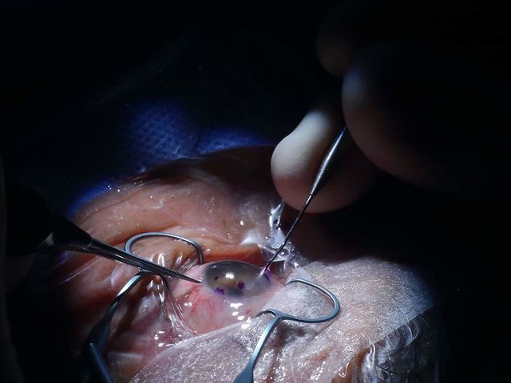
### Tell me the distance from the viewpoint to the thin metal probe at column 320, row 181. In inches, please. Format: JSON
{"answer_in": 4.3}

